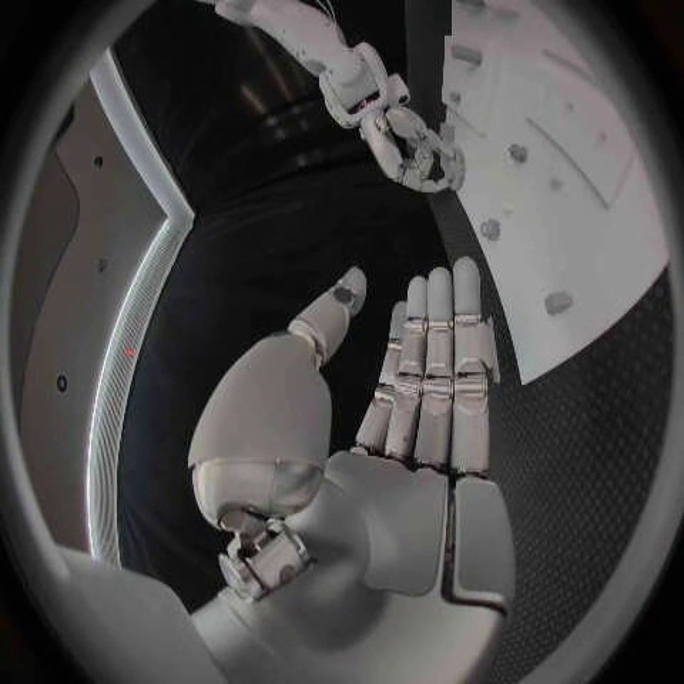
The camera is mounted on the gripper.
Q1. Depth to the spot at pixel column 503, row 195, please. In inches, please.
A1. About 5.9 inches.

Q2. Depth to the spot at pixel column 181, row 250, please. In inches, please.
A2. About 45.9 inches.

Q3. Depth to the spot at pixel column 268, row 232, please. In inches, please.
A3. About 39.5 inches.

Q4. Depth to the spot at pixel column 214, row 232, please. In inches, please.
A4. About 44.8 inches.

